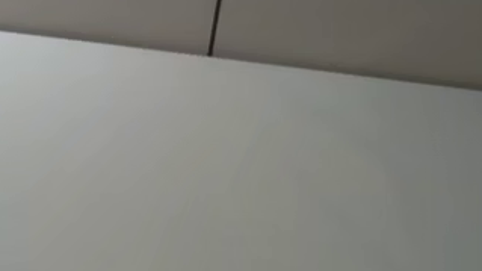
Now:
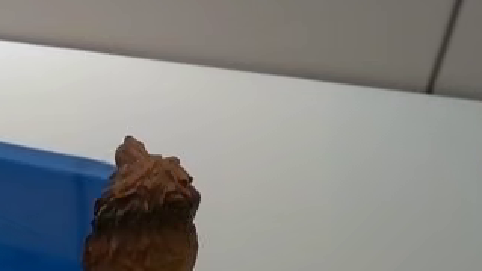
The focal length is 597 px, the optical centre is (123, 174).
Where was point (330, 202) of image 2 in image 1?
[91, 149]
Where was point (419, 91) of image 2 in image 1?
[200, 54]
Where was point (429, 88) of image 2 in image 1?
[210, 50]
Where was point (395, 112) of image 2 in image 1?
[171, 71]
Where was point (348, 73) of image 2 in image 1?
[135, 37]
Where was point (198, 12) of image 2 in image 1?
out of view
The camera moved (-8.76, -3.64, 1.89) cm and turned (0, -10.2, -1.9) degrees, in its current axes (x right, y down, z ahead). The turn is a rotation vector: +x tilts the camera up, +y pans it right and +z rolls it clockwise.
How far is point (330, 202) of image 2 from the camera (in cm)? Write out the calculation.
Same point in image 1: (91, 149)
Lens distortion: small
Corrected for the turn = (91, 149) rotated by (0, 10.2, 1.9) degrees = (199, 150)
Parallax in x = 199 − 330 = -131 px
Pixels from centre = 199 − 123 = 76 px
Depth = (focal length × move right − pixels from centre × move ahead) ÷ parallax = (597 × (-8.76) − 76 × 1.89) ÷ (-131) = (-5229.72 − 143.64) ÷ (-131) = -5373.36 ÷ (-131) = 41.0 cm
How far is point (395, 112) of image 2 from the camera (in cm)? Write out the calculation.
Same point in image 1: (171, 71)
Lens distortion: small
Corrected for the turn = (171, 71) rotated by (0, 10.2, 1.9) degrees = (284, 71)
Parallax in x = 284 − 395 = -111 px
Pixels from centre = 284 − 123 = 161 px
Depth = (focal length × move right − pixels from centre × move ahead) ÷ parallax = (597 × (-8.76) − 161 × 1.89) ÷ (-111) = (-5229.72 − 304.29) ÷ (-111) = -5534.01 ÷ (-111) = 49.9 cm
